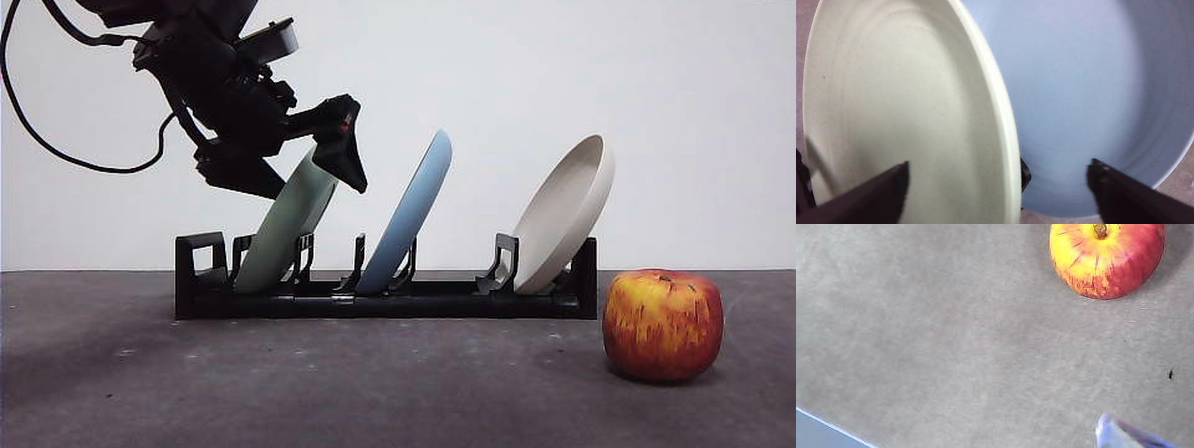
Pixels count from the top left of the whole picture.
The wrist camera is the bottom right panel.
Q1. Are my fingertips within 0.099m of the apple at pixel <1107, 240>?
A1. No

